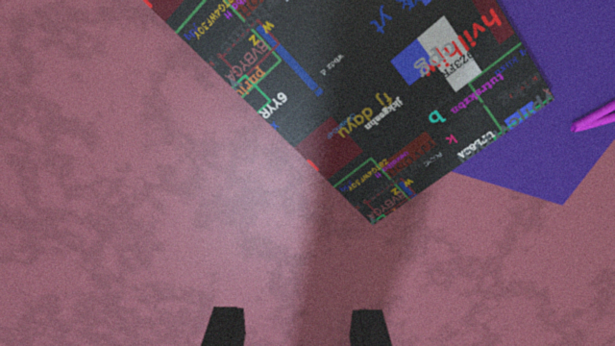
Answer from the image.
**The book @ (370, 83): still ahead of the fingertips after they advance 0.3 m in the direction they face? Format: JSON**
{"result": false}

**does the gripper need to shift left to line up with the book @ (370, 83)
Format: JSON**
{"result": false}

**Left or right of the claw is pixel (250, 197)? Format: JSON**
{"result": "left"}

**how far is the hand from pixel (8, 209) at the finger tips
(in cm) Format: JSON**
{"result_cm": 29.0}

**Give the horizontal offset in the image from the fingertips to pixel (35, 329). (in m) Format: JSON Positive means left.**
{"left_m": 0.256}

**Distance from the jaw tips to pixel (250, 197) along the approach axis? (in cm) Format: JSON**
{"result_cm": 16.6}

